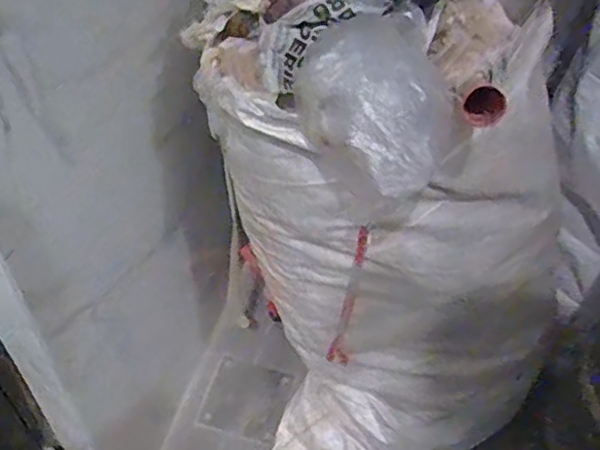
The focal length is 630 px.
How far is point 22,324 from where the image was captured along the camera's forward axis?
499mm

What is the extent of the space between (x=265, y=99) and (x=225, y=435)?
622 mm

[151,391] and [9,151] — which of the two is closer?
[9,151]

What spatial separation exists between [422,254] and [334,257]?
0.085m

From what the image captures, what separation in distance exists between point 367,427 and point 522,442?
207 mm

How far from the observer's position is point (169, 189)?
2.421 ft

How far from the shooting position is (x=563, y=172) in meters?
0.753

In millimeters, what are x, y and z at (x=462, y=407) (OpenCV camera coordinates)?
(207, 234, 809)

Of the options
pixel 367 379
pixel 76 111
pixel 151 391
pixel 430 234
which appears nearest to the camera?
pixel 76 111

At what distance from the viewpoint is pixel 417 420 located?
2.656 ft

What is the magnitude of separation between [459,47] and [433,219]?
0.150 meters

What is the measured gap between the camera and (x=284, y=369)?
1018mm

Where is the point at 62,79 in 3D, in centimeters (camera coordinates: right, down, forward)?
(-18.8, -11.5, 49.3)

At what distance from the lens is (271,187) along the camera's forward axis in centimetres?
57.0

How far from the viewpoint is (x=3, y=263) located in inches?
17.37

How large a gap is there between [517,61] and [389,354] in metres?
0.357

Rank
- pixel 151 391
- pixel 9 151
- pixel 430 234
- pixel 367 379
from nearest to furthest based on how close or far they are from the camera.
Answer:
pixel 9 151 → pixel 430 234 → pixel 367 379 → pixel 151 391

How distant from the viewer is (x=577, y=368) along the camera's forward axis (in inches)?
30.39

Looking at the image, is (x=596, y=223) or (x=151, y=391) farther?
(x=151, y=391)

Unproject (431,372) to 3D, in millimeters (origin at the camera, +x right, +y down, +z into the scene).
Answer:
(158, 179, 765)

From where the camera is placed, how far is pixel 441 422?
817mm

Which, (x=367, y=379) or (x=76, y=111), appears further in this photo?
(x=367, y=379)

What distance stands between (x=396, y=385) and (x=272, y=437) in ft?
0.894
